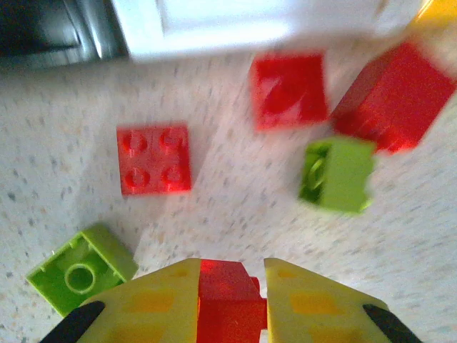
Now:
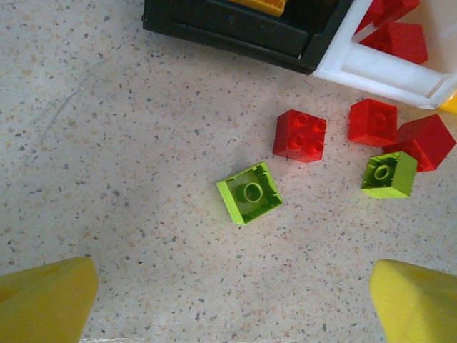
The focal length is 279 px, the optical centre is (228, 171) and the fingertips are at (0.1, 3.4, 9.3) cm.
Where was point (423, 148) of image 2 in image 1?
[385, 114]
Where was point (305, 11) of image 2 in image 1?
out of view
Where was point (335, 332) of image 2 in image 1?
out of view
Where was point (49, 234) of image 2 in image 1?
out of view
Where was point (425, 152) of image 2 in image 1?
[390, 121]
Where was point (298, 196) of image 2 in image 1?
[190, 240]
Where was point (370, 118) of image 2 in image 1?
[265, 93]
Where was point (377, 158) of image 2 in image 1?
[312, 146]
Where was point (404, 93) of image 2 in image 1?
[323, 23]
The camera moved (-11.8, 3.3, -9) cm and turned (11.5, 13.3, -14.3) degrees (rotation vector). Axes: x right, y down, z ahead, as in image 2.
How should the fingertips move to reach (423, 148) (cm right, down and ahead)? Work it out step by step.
Match in image 1: (385, 114)
Lens distortion: small
Without the rotation = (385, 114) rotated by (-11.5, -13.3, 14.3) degrees = (309, 202)
Disparity in x = 309 - 423 = -114 px
Pixels from centre = 309 - 228 = 81 px
Depth = (focal length * move right - pixels from centre * move ahead) / disparity = (279 * (-11.8) - 81 * (-9)) / (-114) = (-3292.2 - (-729)) / (-114) = -2563.2 / (-114) = 22.5 cm
Right of the camera ~ 16.0 cm
Down from the camera ~ -1.9 cm
Offset = (right, down, depth) - fingertips = (16.0, -1.9, 22.5) - (0.1, 3.4, 9.3) = (15.9, -5.3, 13.2) cm
Is that point where the fingertips would close? no
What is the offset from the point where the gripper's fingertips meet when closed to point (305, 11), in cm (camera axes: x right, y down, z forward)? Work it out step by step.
Match in image 1: out of view, so can't triangulate
Depth ~ 19.8 cm
Right of the camera = (x - centre x) * depth / focal length = (305 - 228) * 19.8 / 279 = 5.5 cm
Down from the camera = (y - centre y) * depth / focal length = (11 - 171) * 19.8 / 279 = -11.4 cm
Offset = (right, down, depth) - fingertips = (5.5, -11.4, 19.8) - (0.1, 3.4, 9.3) = (5.4, -14.8, 10.5) cm
Is that point where the fingertips would close? no
